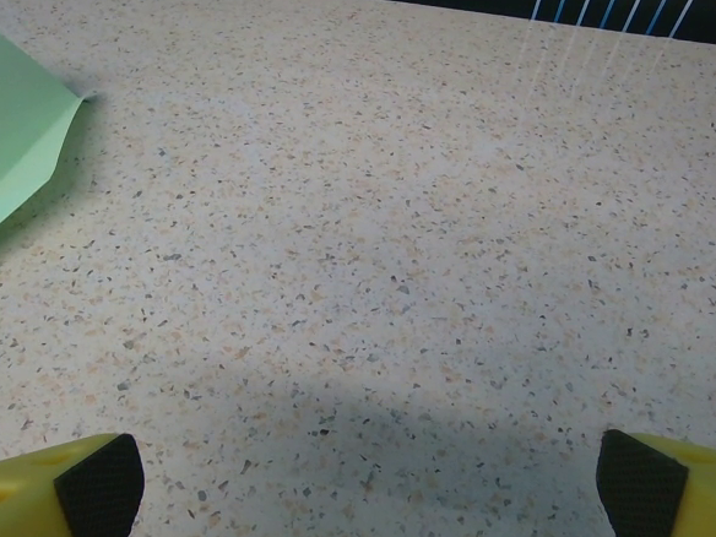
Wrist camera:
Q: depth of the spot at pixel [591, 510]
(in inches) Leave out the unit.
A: 6.0
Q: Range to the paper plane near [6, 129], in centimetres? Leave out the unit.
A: 24.3
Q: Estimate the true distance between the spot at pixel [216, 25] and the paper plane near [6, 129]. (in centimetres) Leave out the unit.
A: 16.5
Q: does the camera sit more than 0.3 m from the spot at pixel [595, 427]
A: no
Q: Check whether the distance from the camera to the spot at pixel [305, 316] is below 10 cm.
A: no
